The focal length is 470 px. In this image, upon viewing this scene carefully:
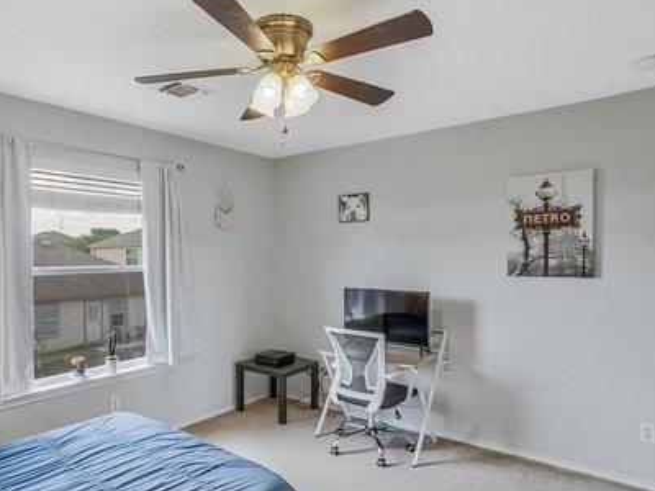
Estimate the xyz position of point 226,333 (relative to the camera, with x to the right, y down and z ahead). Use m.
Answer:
(-0.94, 0.81, 4.20)

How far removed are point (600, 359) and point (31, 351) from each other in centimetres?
363

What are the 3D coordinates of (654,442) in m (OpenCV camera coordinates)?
(1.93, 1.19, 3.04)

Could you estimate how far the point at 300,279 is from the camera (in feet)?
15.1

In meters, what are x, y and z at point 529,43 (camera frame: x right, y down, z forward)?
(0.93, -0.94, 2.34)

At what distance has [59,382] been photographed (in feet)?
9.74

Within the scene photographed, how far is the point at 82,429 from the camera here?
2.35 metres

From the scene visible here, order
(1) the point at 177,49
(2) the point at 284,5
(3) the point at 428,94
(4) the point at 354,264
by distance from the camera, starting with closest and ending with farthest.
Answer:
(2) the point at 284,5, (1) the point at 177,49, (3) the point at 428,94, (4) the point at 354,264

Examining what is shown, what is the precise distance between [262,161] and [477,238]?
216 centimetres

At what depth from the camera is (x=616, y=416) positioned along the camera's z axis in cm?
316

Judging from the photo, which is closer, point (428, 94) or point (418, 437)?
point (428, 94)

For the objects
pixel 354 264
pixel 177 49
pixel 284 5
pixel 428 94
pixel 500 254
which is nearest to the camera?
pixel 284 5

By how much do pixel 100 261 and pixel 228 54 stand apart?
1.91m

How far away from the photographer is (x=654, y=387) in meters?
3.05

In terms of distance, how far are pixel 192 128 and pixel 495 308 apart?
264 cm

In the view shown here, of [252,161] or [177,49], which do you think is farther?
[252,161]

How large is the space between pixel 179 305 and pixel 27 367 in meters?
1.18

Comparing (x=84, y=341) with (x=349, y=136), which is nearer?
(x=84, y=341)

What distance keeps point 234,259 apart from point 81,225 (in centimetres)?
147

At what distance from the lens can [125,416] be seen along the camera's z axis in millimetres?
2522

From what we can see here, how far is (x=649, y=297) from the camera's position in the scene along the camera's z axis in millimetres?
3069

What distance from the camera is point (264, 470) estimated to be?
1.96 metres

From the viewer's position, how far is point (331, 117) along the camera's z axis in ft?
11.2
